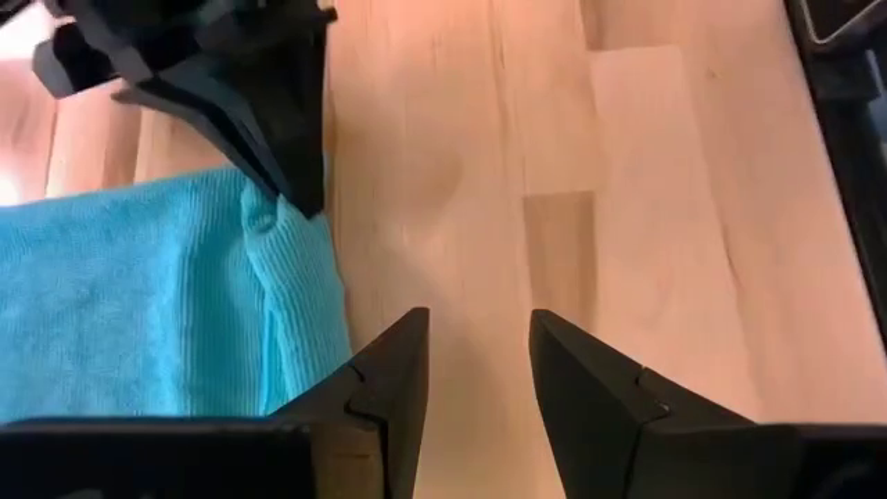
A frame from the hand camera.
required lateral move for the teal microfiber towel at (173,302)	left
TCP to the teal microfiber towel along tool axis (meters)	0.058
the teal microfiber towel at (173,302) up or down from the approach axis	down
